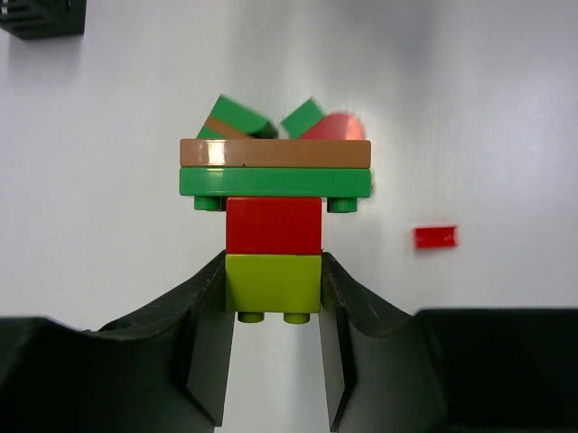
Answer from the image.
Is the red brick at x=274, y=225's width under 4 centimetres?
yes

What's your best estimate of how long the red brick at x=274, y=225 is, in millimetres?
approx. 31 millimetres

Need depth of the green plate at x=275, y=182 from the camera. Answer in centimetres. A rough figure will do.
approx. 12 centimetres

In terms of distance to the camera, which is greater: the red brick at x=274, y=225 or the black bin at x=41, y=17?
the black bin

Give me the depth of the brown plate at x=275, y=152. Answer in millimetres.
approx. 117 millimetres

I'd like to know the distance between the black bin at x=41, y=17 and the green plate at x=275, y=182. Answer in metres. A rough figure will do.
approx. 0.36 metres

